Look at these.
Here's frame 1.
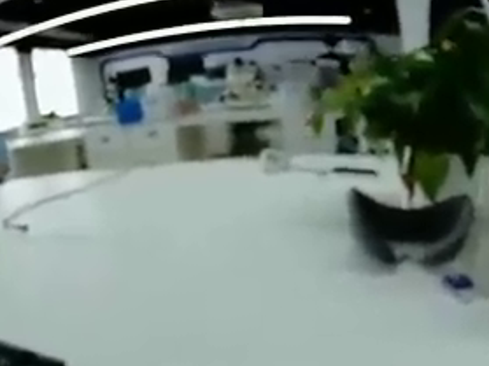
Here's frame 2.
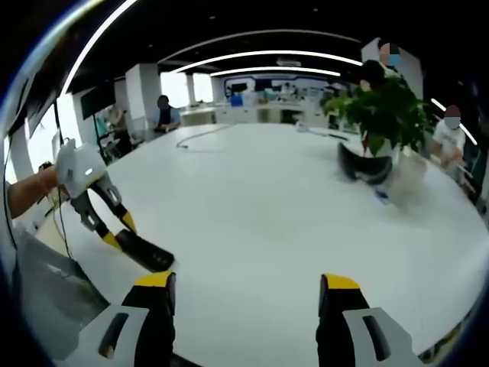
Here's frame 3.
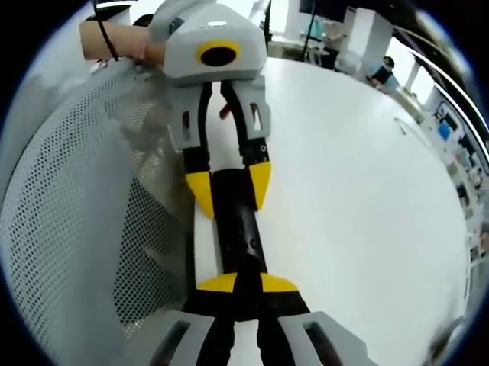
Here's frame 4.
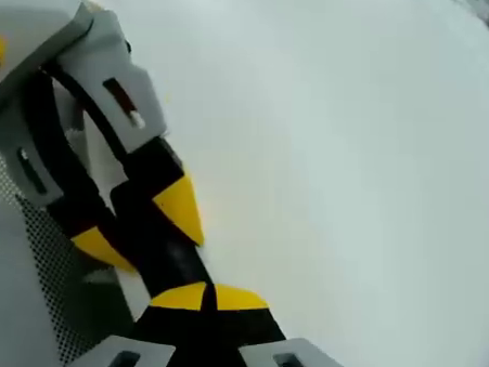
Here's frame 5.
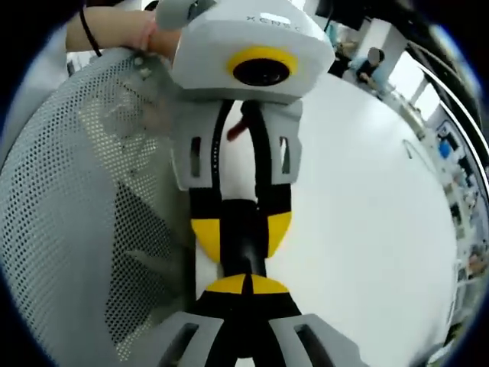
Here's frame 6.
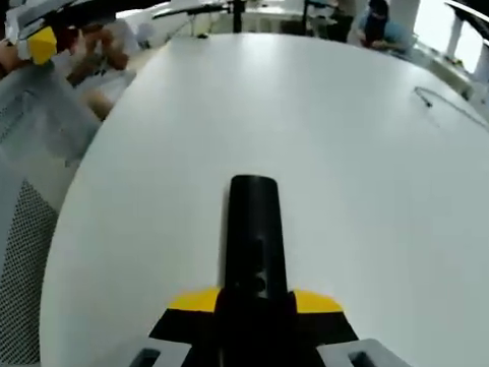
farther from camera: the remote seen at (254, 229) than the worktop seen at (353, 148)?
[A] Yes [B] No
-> B
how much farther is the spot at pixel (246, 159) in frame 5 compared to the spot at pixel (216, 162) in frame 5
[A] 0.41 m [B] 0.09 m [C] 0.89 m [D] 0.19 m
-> B
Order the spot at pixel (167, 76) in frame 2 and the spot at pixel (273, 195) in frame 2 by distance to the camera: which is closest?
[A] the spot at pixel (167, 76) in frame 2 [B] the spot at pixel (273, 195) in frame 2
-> B
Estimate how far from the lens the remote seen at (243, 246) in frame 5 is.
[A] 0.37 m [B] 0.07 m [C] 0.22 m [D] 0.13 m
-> D
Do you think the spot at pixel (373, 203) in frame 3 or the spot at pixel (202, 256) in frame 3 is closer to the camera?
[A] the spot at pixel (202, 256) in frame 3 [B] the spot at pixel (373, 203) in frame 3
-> A
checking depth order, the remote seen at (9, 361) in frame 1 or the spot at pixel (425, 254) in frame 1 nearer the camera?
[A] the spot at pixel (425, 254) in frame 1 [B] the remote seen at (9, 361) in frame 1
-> B
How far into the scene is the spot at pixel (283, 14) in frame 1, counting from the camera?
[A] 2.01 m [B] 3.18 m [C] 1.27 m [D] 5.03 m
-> D
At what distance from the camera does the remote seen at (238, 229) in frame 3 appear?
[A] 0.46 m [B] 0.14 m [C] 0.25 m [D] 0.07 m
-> B
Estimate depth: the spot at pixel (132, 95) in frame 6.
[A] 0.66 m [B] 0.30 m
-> B
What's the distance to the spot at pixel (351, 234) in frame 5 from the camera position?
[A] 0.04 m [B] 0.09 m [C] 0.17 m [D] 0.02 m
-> C
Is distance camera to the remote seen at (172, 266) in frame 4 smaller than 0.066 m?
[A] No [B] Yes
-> A
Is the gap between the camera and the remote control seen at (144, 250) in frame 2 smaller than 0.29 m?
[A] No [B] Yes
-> B
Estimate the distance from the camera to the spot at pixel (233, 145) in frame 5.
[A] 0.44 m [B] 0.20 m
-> B
